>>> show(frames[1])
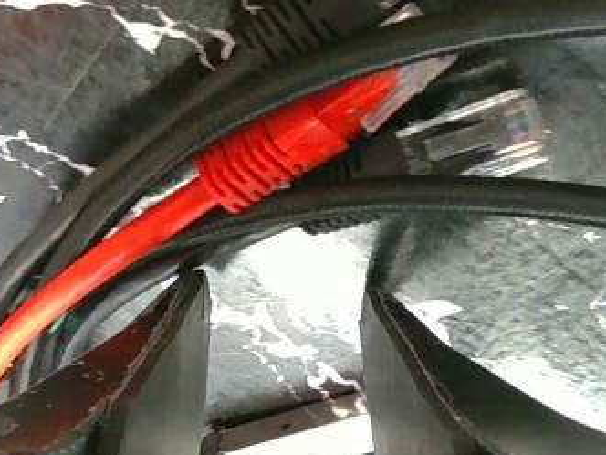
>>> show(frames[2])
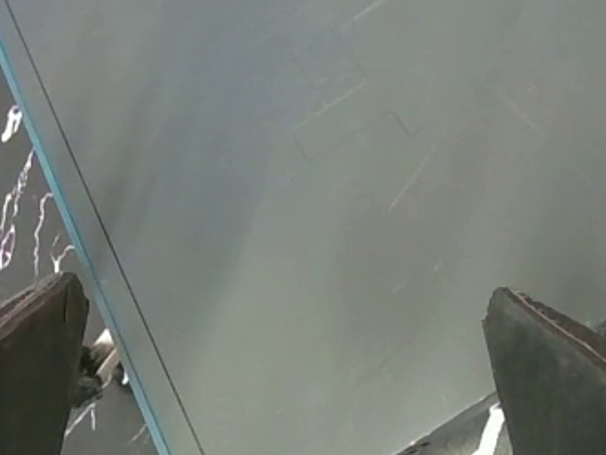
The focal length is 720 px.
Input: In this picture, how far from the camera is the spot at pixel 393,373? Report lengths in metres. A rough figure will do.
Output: 0.25 m
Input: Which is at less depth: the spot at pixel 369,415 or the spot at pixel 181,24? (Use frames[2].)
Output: the spot at pixel 369,415
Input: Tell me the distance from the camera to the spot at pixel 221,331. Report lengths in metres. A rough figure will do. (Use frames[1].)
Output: 0.17 m
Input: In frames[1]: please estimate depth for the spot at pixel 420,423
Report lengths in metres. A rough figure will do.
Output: 0.08 m
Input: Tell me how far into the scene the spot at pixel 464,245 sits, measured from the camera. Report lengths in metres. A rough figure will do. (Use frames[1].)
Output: 0.14 m
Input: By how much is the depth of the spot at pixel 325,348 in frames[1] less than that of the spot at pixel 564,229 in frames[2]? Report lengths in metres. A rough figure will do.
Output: 0.07 m
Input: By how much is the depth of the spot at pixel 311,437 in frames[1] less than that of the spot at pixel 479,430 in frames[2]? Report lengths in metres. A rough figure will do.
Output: 0.10 m
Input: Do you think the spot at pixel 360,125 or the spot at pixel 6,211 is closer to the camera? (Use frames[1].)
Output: the spot at pixel 360,125
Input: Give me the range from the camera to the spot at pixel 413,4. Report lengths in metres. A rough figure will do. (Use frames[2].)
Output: 0.27 m
